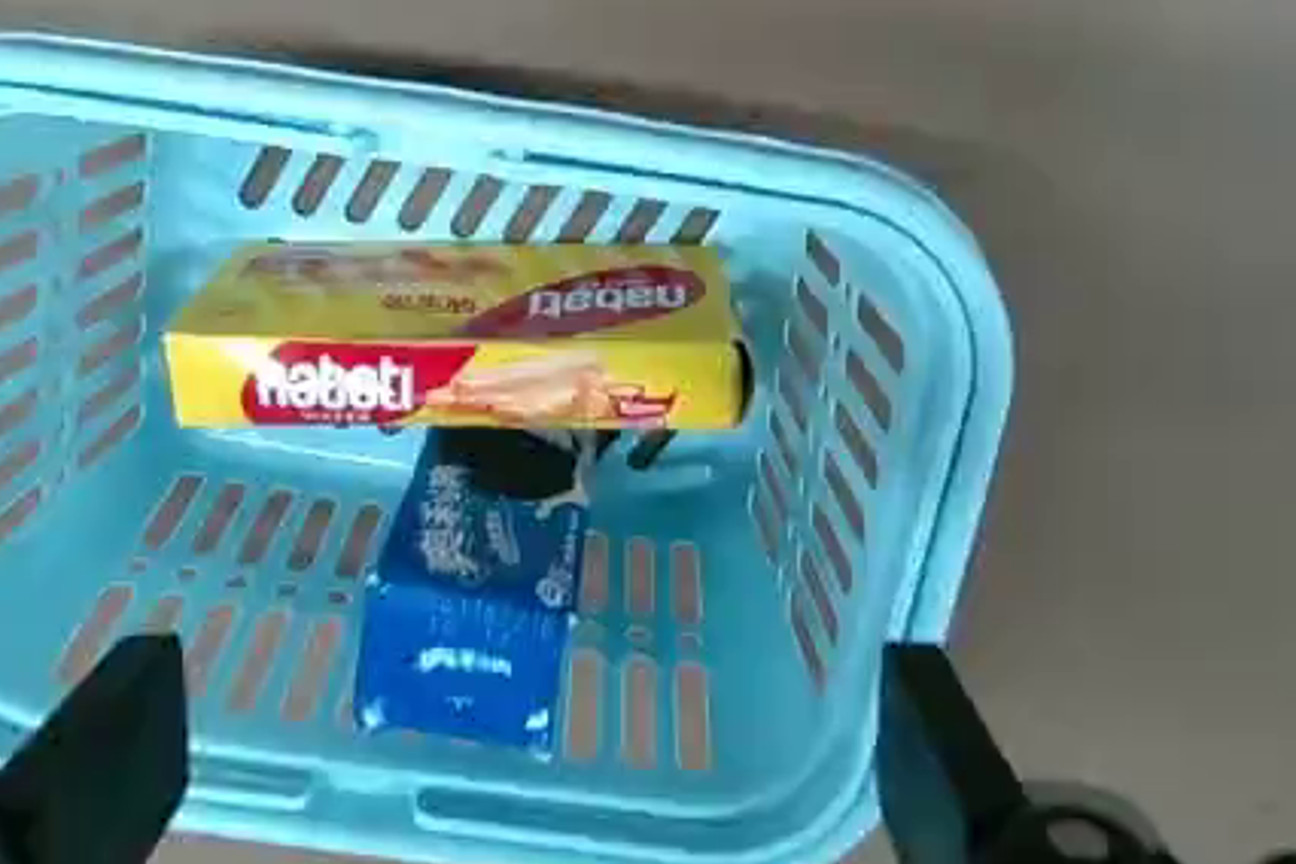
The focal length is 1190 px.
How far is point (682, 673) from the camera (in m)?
0.432
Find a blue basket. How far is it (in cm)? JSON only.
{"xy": [19, 199], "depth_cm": 37.7}
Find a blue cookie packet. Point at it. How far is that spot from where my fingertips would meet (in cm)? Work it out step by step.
Where the fingertips would meet: at (539, 658), depth ≈ 15.6 cm
Blue cookie packet: at (470, 585), depth ≈ 34.3 cm
Ahead = object depth - fingertip depth = 34.3 - 15.6 = 18.7 cm
Right of the fingertips ≈ -3.0 cm
Down from the fingertips ≈ 4.0 cm
Total distance = √(ahead² + right² + down²) = √(18.7² + (-3.0)² + 4.0²) = 19.4 cm
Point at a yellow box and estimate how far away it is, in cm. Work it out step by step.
Pixel: (600, 336)
Edge pixels: (165, 336), (740, 336)
Span in the image = 740 - 165 = 575 px
Physical span ≈ 19.7 cm
Distance = focal length · physical span / span in the image = 1190 · 19.7 / 575 = 40.8 cm
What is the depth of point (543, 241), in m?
0.489
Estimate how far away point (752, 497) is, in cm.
49.8
